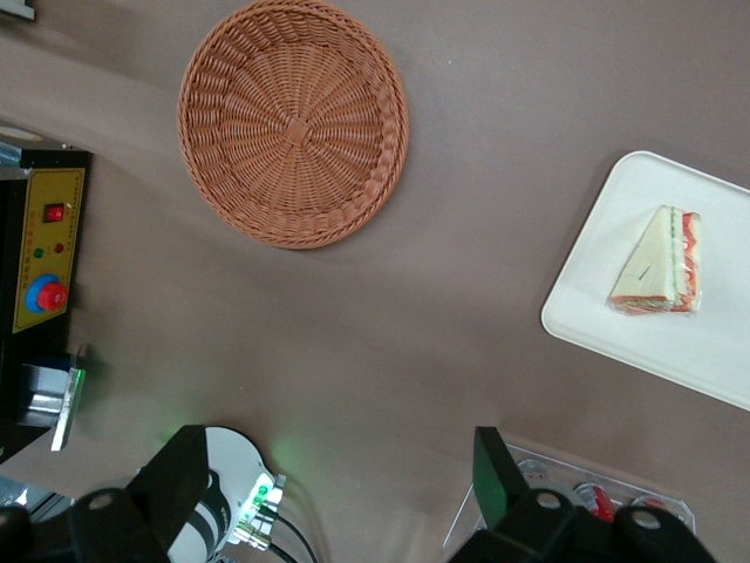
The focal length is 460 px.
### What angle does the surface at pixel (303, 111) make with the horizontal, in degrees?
3

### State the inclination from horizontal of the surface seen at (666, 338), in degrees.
1

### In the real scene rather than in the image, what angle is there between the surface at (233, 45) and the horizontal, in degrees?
56

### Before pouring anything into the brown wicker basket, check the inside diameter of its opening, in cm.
27

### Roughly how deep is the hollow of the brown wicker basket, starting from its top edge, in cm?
4

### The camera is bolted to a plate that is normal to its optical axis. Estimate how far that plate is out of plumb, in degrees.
74

